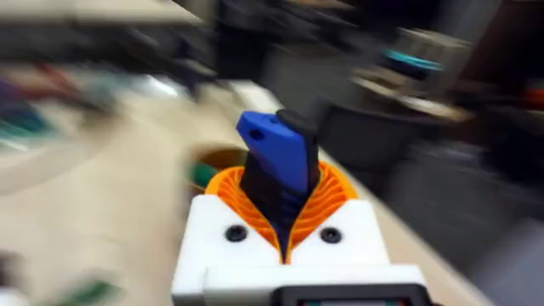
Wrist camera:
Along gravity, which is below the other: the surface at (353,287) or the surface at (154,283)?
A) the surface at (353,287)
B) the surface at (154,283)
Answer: B
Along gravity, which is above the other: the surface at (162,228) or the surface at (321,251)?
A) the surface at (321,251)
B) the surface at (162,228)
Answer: A
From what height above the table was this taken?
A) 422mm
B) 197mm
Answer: A
